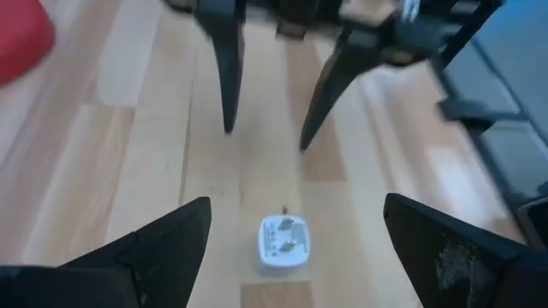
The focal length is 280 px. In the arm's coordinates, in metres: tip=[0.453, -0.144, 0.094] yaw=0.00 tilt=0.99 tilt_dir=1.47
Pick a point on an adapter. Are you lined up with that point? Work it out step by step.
Adapter: at (282, 242)
Spot straight below the gripper: (277, 253)
Gap right in the picture ≈ 0.003 m
Gap up in the picture ≈ 0.007 m
Picture right, in the arm's axes = (cos(yaw), sin(yaw)) = (cos(0.00), sin(0.00)) = (1.000, 0.000)
Picture up, in the arm's axes = (-sin(yaw), cos(yaw)) = (0.000, 1.000)
Move = gap right × picture right + gap up × picture up = 0.003 × (1.000, 0.000) + 0.007 × (0.000, 1.000) = (0.003, 0.007) m
New position = tip + move = (0.453, -0.144) + (0.003, 0.007) = (0.456, -0.137) m
Length of the move = √(0.003² + 0.007²) = 0.008 m
Lined up (within 0.02 m)? 0.008 < 0.02, so yes
